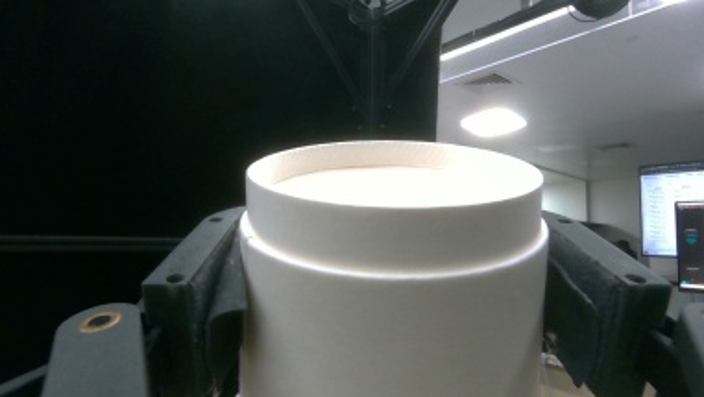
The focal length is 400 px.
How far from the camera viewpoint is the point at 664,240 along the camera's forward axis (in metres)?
3.498

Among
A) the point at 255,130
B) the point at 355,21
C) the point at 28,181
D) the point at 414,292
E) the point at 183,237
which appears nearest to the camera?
the point at 414,292

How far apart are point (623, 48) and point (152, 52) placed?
2.671 m

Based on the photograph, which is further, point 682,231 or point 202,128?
point 682,231

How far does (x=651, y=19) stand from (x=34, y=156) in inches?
111.62

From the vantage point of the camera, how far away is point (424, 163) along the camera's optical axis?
0.097 m

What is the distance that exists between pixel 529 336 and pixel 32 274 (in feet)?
4.102

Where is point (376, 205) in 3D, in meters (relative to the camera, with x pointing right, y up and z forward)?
(0.004, -0.001, 0.061)

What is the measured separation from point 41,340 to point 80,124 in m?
0.564

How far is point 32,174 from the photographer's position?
0.984 meters

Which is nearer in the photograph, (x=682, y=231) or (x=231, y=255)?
(x=231, y=255)

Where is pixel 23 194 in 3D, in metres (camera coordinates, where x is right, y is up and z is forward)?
(-0.808, 0.009, 0.973)

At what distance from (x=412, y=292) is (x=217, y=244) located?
1.56 inches

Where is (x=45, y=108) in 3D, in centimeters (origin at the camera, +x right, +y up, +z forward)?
(-76.4, 22.6, 99.0)

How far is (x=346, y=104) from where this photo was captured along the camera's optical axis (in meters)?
1.632

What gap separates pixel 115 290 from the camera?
1.113 meters

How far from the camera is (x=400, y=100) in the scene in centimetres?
163.8

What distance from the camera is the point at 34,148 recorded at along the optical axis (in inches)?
38.69

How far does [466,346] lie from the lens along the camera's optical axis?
0.216 ft

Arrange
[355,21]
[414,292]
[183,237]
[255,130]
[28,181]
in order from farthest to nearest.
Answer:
[355,21] → [255,130] → [183,237] → [28,181] → [414,292]

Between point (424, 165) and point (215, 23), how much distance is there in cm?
135.3

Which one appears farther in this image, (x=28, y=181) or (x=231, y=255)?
(x=28, y=181)

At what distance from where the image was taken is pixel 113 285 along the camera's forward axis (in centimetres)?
110.8
